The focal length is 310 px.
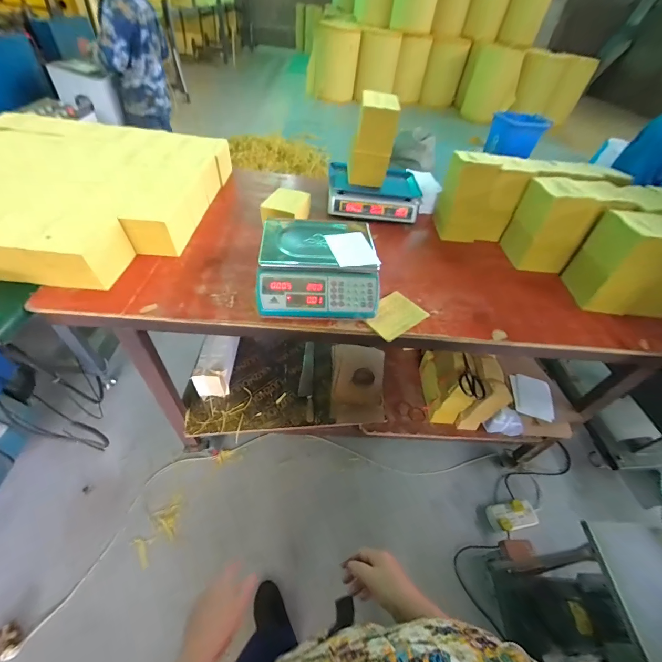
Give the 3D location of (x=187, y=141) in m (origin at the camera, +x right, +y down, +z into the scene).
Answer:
(-0.510, -0.672, 1.105)

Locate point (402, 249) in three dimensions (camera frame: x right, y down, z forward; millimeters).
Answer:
(236, -271, 1033)

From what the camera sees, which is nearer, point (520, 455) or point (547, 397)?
point (547, 397)

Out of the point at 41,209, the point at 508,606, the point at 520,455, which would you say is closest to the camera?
the point at 41,209

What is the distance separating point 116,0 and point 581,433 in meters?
3.308

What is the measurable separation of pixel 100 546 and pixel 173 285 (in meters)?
1.101

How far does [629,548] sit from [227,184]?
1.601 meters

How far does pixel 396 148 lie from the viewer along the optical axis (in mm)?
2441

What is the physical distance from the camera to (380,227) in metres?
1.065

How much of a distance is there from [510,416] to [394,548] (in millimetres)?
705

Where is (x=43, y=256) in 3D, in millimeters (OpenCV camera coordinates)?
(-637, -166, 690)

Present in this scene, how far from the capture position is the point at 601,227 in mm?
910

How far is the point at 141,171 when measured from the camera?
3.232 feet

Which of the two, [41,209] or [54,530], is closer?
[41,209]

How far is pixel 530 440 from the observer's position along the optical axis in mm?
1169

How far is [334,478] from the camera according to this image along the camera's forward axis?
4.503 feet

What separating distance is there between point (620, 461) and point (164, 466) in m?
1.951

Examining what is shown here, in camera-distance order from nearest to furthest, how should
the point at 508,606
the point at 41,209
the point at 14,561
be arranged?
1. the point at 41,209
2. the point at 508,606
3. the point at 14,561

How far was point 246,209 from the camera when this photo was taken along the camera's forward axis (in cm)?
110.2

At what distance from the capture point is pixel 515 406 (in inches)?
42.21

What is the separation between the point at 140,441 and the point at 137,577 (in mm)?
472

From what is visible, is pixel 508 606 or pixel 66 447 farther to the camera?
pixel 66 447

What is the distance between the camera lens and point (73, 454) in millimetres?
1191
